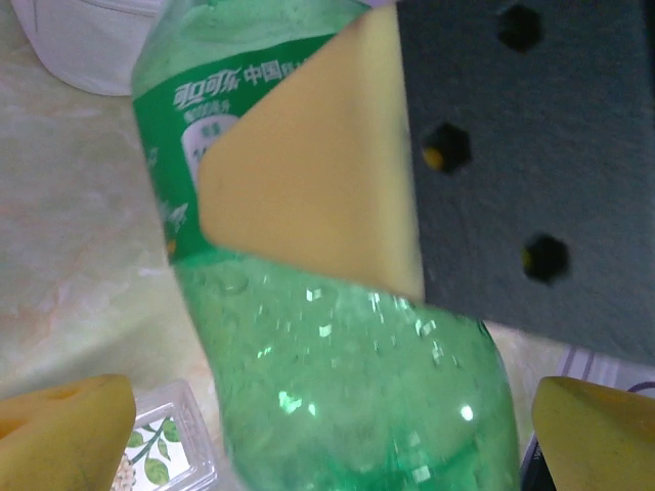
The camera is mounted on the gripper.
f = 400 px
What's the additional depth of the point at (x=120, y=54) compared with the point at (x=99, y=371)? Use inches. 1.5in
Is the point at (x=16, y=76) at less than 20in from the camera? yes
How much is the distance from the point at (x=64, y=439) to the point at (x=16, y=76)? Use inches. 12.2in
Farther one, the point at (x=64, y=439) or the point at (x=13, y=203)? the point at (x=13, y=203)
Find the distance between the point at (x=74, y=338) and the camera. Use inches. 9.3in
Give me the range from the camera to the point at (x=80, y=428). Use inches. 3.0in
